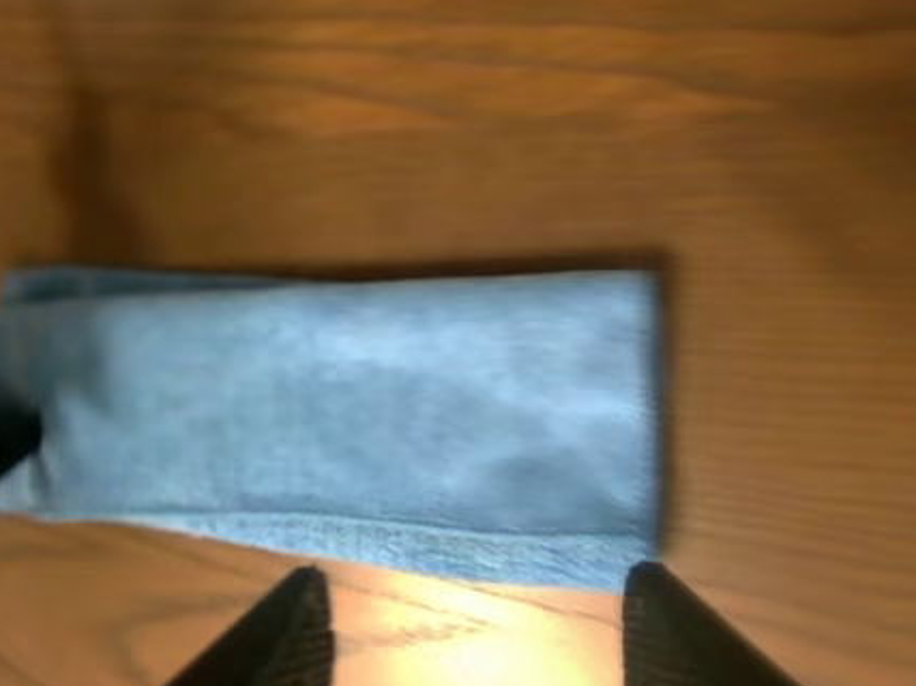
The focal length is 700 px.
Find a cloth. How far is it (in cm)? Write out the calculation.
Pixel: (400, 425)
Edges: (302, 551), (304, 283)
Apparent span = sqrt((304 - 302)^2 + (551 - 283)^2) = 268 px
Physical span: about 10.3 cm
Depth = focal length * physical span / apparent span = 700 * 10.3 / 268 = 26.9 cm
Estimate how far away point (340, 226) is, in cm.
26.2
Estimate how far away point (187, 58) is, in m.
0.283
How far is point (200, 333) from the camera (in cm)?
28.2
